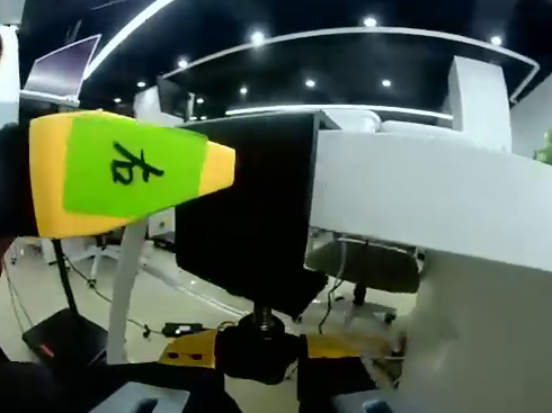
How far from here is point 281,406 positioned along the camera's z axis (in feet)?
1.953

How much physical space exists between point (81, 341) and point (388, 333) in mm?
1431

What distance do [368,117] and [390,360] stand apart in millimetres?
1045

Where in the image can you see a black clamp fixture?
(248,223)

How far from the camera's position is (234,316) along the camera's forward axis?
1136mm

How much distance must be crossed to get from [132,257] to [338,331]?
1000mm

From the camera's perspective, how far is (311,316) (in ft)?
3.899

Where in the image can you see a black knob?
(259, 355)

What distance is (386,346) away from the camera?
92.1 centimetres

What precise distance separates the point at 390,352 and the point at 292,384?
0.508 metres

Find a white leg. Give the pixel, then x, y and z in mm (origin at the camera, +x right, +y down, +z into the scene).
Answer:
(124,285), at (-425, 219, 544)

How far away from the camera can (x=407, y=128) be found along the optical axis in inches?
29.71

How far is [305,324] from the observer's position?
1.109m

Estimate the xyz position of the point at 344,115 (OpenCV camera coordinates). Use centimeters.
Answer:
(26.9, -35.9, 86.1)

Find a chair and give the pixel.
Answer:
(366, 268)

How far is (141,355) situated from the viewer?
71.2 centimetres

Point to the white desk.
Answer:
(423, 189)

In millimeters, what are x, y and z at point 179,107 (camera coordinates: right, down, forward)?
(-873, -927, 1930)

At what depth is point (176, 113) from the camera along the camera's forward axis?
187.8 centimetres
